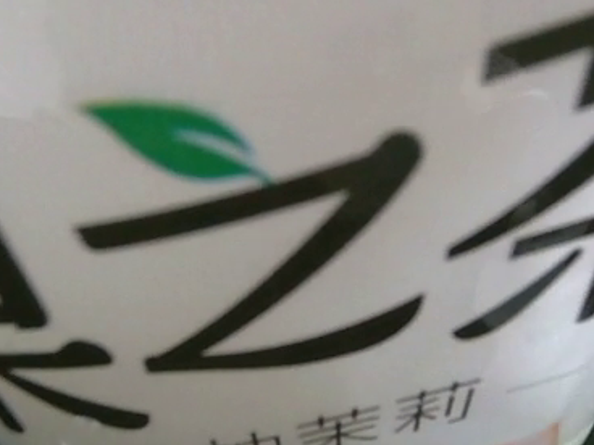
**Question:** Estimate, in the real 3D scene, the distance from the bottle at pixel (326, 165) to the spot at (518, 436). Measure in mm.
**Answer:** 44

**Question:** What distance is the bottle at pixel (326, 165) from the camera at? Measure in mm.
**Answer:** 49

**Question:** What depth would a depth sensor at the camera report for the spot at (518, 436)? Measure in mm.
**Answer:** 72

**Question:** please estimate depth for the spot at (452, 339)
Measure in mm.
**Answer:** 61

